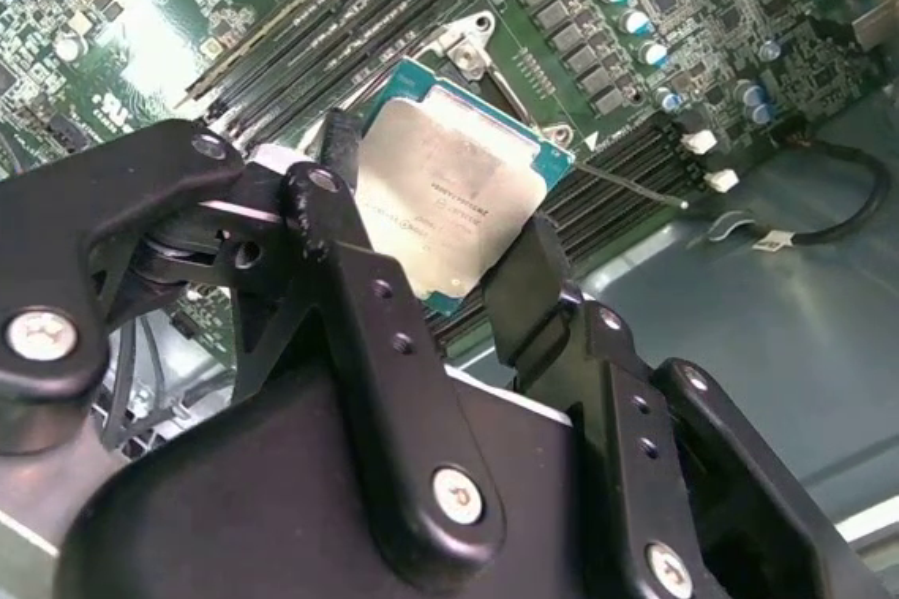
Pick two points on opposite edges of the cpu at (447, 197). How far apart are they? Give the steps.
True size ≈ 4.2 cm
Edge pixels: (361, 143), (513, 239)
Size in the image = √((513 - 361)² + (239 - 143)²) = 180 px
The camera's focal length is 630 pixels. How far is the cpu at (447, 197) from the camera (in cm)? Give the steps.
Distance from the camera = focal length × true size / size in the image = 630 × 4.2 / 180 = 14.7 cm
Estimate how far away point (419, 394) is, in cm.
7.1
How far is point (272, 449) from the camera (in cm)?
6.5
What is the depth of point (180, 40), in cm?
24.0
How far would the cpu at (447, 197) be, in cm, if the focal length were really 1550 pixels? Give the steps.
Distance from the camera = focal length × true size / size in the image = 1550 × 4.2 / 180 = 36.2 cm
